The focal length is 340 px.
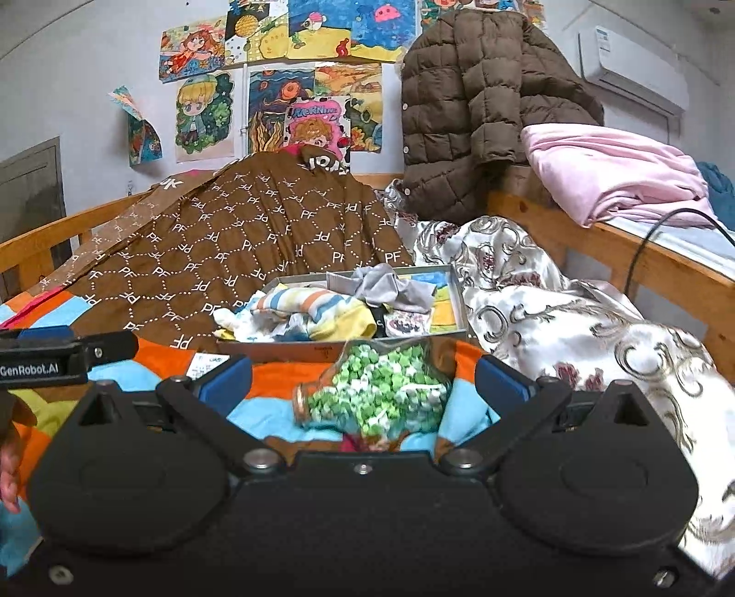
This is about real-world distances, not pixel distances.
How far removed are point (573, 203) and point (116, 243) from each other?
113.2 centimetres

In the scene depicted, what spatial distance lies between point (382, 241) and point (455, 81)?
62.7 centimetres

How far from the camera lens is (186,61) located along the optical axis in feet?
3.593

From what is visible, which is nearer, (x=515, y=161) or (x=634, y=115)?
(x=515, y=161)

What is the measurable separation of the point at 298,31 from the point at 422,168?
0.869 meters

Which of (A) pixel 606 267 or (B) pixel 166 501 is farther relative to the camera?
(A) pixel 606 267

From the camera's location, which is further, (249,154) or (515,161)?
(249,154)

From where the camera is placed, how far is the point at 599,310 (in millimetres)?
474

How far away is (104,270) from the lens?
2.101ft

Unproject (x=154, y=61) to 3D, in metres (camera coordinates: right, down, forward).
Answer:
(-1.023, -1.088, 1.051)

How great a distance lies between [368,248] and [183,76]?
120.2 cm

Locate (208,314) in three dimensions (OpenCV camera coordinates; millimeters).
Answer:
(-363, 39, 684)

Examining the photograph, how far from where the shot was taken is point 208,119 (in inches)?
48.43

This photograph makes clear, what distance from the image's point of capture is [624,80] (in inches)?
54.78

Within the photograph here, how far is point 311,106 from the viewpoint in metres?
1.293

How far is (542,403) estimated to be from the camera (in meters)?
0.078

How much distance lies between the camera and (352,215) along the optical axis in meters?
1.085

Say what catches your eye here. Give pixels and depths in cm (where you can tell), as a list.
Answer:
- metal tin [321, 351]: 56.5 cm
- striped sock [312, 308]: 58.6 cm
- shiny floral quilt [551, 312]
- grey sock [383, 287]: 62.2 cm
